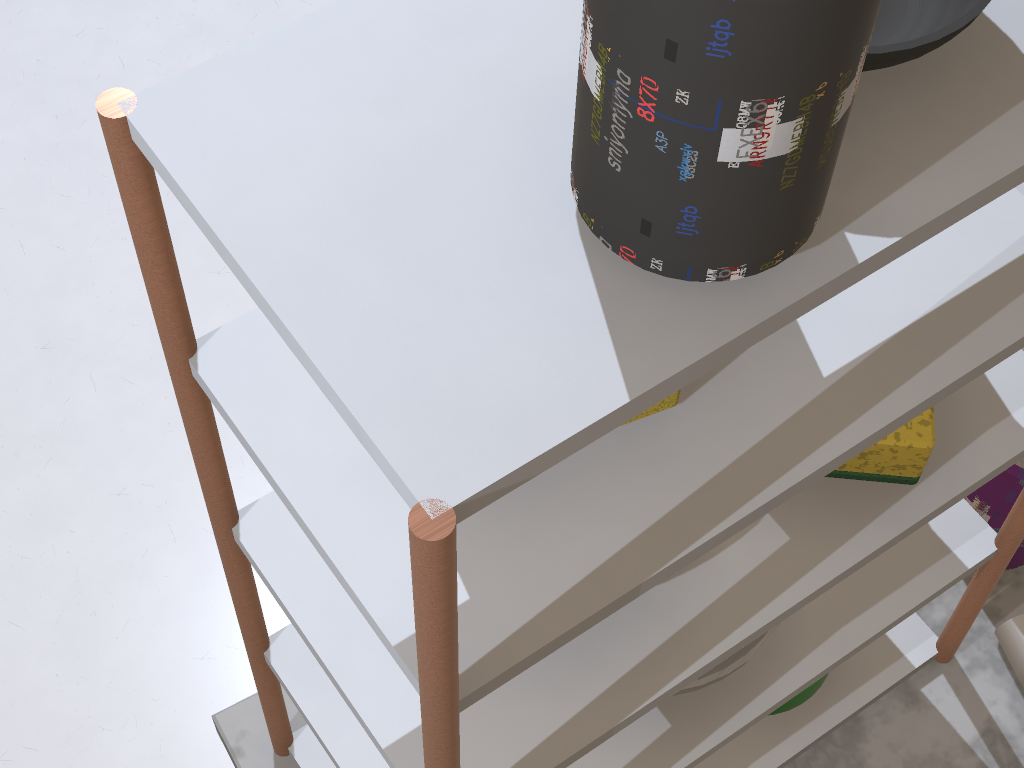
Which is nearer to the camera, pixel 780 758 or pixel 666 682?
pixel 666 682

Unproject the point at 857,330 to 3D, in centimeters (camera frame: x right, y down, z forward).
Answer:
(13.5, -2.1, 65.6)

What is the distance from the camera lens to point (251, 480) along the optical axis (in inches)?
74.84

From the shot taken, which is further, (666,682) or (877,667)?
(877,667)

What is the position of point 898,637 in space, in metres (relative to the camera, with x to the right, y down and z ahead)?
(0.238, 0.156, 1.036)

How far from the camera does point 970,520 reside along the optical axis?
92.5 cm

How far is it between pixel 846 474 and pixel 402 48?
333 millimetres

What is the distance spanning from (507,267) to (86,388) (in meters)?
1.548

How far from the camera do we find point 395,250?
0.500 meters

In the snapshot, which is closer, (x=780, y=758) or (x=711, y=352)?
(x=711, y=352)

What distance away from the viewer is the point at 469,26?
0.550 metres

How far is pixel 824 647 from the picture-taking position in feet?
2.893

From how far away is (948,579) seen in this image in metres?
0.905

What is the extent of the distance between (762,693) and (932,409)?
0.635 ft

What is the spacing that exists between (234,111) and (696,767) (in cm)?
58.9

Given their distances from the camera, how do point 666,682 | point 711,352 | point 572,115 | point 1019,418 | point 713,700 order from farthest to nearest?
point 713,700 > point 1019,418 > point 666,682 > point 572,115 > point 711,352

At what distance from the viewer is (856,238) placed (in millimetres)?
506

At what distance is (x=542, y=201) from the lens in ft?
1.676

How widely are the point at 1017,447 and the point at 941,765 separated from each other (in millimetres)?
292

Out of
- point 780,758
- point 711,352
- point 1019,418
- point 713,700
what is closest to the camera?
point 711,352

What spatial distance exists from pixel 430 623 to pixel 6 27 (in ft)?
6.480

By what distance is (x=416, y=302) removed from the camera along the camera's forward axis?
49.0cm

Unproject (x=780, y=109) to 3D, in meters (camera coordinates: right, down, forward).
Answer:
(0.068, -0.070, 0.428)
